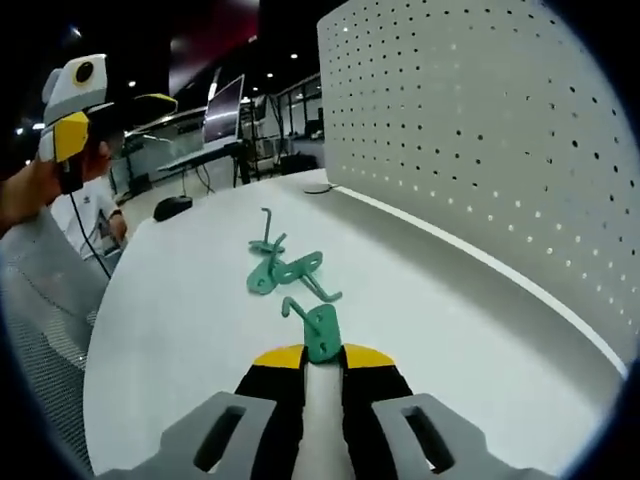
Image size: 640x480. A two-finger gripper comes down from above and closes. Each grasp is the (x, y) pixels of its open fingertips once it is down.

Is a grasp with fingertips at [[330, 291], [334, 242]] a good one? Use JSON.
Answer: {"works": false, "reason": "slips"}

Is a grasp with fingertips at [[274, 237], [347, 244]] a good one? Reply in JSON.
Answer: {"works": false, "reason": "misses"}

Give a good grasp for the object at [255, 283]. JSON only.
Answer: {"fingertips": [[237, 277], [333, 261]]}

